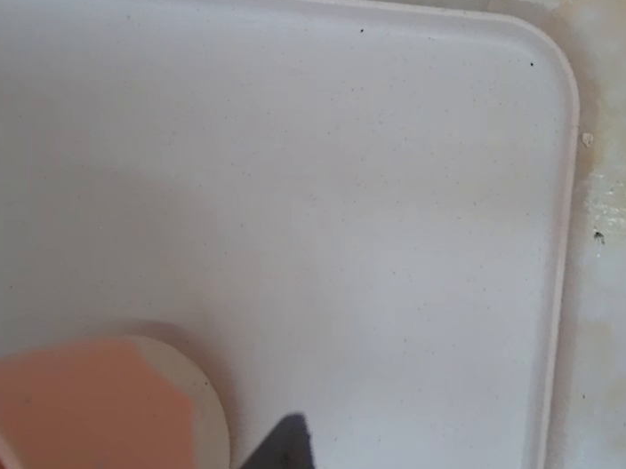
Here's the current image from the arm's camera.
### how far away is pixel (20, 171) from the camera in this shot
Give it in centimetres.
About 30.4 cm.

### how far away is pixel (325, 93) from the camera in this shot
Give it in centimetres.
About 25.0 cm.

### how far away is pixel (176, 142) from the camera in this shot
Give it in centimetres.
About 27.6 cm.

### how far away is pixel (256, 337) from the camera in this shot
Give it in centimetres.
About 26.4 cm.

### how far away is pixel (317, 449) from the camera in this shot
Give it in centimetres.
About 25.5 cm.

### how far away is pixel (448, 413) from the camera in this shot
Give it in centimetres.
About 23.4 cm.

